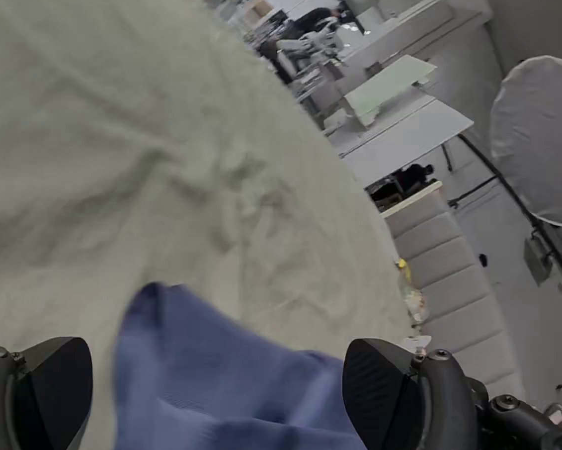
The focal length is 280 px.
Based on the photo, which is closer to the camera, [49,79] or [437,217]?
[49,79]

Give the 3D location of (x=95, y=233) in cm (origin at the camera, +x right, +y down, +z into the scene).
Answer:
(-9.2, 0.6, 12.0)

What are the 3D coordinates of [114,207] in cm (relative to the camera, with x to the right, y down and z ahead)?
(-9.1, -0.9, 13.7)

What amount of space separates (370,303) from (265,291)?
357 mm

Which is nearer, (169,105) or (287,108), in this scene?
(169,105)

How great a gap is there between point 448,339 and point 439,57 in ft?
22.17

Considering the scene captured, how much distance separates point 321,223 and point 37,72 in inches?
16.37

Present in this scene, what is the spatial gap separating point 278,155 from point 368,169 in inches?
121.02

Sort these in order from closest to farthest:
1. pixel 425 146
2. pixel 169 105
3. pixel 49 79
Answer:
pixel 49 79 → pixel 169 105 → pixel 425 146

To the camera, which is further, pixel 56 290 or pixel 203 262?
pixel 203 262

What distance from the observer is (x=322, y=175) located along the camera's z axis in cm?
64.3

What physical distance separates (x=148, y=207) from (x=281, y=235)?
168 mm

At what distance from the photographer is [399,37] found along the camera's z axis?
490.4 cm

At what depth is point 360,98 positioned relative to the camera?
4.09 metres

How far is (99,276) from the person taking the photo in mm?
113

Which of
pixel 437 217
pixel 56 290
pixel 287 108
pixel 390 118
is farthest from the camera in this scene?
pixel 390 118

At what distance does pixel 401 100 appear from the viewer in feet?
12.64

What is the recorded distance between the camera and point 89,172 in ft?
0.43

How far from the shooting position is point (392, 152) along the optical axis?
3.16 metres

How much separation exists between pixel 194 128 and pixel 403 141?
3433 millimetres

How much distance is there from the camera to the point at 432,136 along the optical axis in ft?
9.32

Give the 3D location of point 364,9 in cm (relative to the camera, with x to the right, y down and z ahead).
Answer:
(244.8, -536.0, 574.8)

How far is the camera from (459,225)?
1.20m
